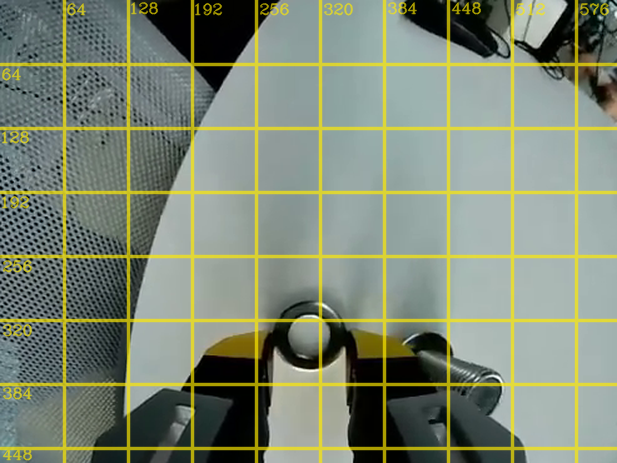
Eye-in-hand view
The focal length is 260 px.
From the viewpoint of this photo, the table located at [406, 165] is 15.2 cm away.
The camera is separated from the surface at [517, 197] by 14.7 cm.
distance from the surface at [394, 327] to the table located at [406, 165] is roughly 9.5 cm
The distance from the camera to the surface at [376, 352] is 8.9 cm.
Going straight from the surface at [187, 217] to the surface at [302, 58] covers 15.0 cm.
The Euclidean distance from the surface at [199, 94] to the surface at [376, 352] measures 19.8 cm.
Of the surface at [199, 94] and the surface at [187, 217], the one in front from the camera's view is the surface at [187, 217].
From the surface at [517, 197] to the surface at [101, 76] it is 28.9 cm.
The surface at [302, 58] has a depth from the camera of 17.9 cm.
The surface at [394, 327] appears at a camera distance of 12.8 cm.
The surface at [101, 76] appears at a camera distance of 10.2 cm.
